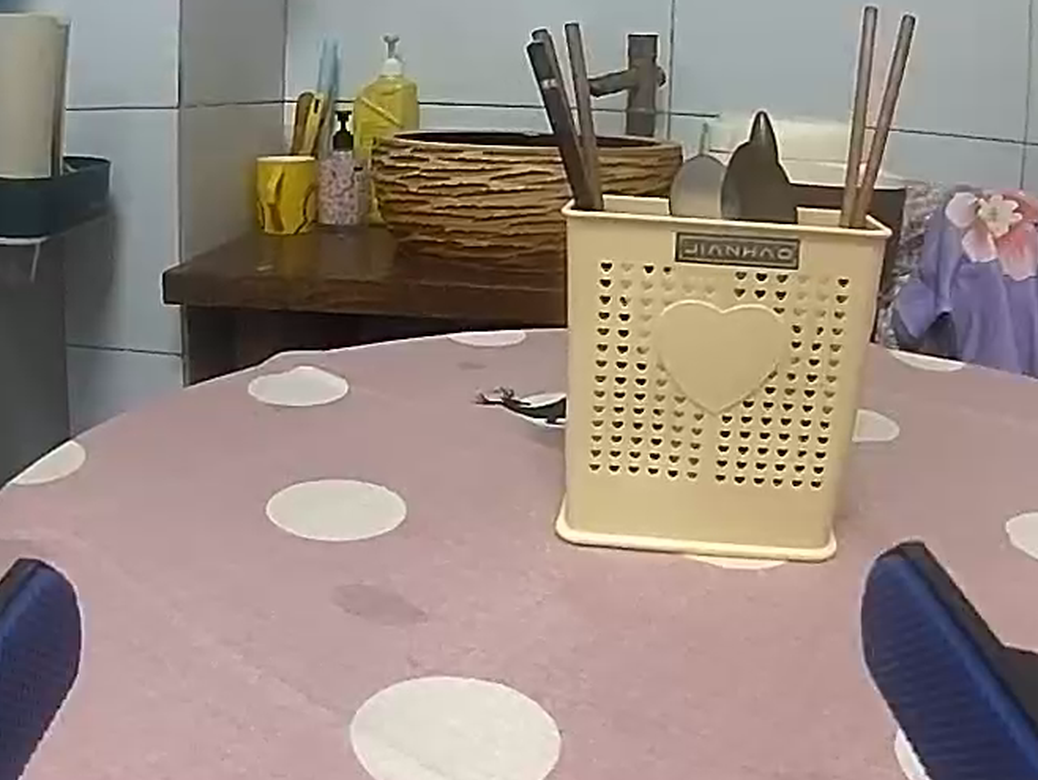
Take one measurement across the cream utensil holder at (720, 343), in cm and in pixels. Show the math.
Real span ≈ 13.1 cm
Opposite edges: (568, 370), (859, 388)
Span in the image = √((859 - 568)² + (388 - 370)²) = 292 px
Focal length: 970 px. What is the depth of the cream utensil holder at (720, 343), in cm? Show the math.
Depth = focal length · real span / span in the image = 970 · 13.1 / 292 = 43.5 cm
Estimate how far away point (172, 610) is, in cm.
36.8
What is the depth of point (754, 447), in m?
0.418
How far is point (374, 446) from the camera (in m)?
0.560
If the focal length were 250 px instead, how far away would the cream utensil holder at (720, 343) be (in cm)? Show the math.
Depth = focal length · real span / span in the image = 250 · 13.1 / 292 = 11.2 cm
